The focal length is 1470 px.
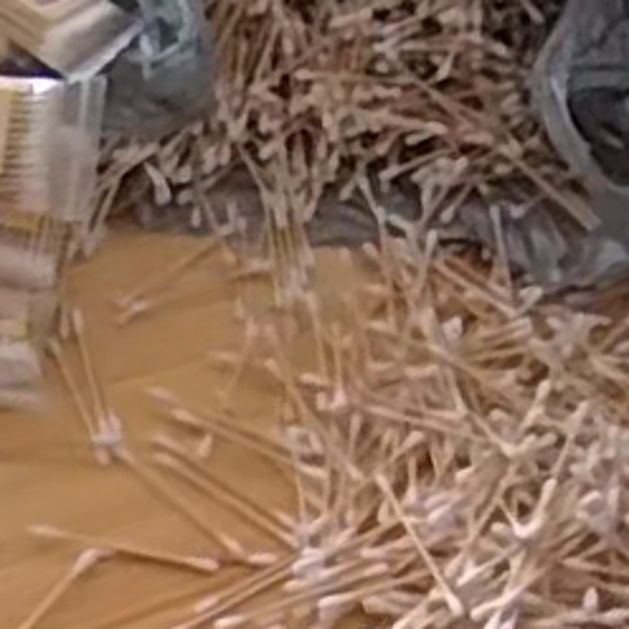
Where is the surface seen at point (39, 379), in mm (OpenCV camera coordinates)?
(-109, 26, 584)

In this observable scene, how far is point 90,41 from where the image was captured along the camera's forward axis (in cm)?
63.3

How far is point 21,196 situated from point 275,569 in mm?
182

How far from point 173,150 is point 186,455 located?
6.18 inches

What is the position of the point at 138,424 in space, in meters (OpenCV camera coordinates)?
(-0.070, 0.044, 0.586)

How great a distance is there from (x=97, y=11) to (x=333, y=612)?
0.932 feet

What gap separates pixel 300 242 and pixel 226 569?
0.169 m

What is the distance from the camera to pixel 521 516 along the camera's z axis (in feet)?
1.843

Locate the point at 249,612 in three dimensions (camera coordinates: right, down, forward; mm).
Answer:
(-23, 108, 537)

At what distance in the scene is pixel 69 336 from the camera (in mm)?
612

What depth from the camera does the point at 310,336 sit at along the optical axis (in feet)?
2.039

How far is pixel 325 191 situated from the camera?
0.679 meters

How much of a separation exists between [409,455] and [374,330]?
65 millimetres

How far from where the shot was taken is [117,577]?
1.784 feet

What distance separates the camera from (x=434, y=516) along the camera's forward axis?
1.840ft

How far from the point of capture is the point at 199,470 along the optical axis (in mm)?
578

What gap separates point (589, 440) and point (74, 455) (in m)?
0.201

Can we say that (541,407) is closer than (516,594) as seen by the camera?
No

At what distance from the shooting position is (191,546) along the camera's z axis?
1.821ft
